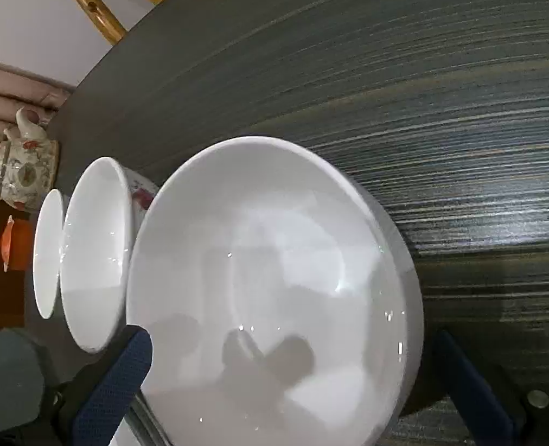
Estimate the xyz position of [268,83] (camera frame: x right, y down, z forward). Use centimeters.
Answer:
(-0.4, -8.3, 18.8)

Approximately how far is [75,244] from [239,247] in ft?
0.446

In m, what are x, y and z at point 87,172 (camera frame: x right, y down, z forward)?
(-0.118, -0.033, 0.184)

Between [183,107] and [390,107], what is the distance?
0.539 feet

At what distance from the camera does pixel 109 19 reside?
474 millimetres

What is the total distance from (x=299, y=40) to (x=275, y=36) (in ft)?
0.075

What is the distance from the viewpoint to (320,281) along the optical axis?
13.4 cm

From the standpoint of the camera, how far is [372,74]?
14.6cm

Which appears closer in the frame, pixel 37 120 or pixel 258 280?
pixel 258 280

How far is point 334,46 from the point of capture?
6.40 inches

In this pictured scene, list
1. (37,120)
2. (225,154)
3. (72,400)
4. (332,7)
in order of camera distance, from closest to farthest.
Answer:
(72,400) → (225,154) → (332,7) → (37,120)

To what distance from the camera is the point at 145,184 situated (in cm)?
17.0

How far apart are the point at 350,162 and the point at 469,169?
0.054 m

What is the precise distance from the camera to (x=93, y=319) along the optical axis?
0.187m

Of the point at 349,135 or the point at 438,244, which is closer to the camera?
the point at 438,244

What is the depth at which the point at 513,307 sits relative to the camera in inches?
3.75

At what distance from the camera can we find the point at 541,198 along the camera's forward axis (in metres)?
0.093
